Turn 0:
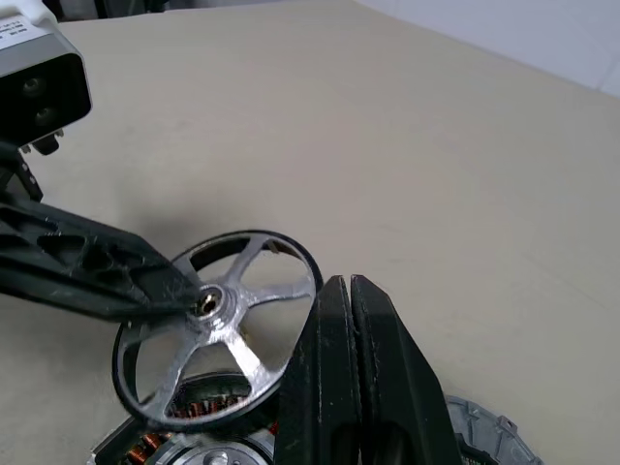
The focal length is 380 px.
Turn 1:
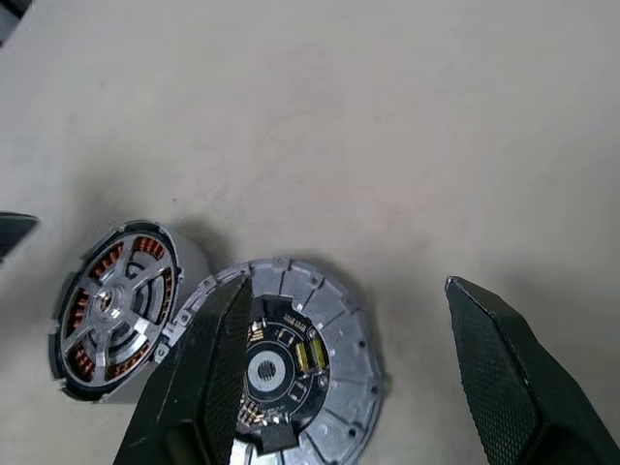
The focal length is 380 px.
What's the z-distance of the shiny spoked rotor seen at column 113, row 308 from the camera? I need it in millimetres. 185 millimetres
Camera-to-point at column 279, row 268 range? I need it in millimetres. 158 millimetres
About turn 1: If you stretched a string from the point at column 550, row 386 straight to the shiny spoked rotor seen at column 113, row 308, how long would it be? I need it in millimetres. 180 millimetres
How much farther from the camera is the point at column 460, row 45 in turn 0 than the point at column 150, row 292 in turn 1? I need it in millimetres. 435 millimetres
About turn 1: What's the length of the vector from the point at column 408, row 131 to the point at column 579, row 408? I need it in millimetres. 138 millimetres
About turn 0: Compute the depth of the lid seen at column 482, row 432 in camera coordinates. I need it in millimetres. 139 millimetres
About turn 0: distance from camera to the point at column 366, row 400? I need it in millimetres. 63 millimetres
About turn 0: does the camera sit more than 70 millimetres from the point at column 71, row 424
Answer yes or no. Yes
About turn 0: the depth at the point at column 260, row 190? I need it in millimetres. 272 millimetres
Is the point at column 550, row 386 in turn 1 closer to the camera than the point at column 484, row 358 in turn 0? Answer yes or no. Yes
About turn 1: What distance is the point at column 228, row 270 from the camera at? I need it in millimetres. 171 millimetres
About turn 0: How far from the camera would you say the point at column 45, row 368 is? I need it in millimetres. 160 millimetres
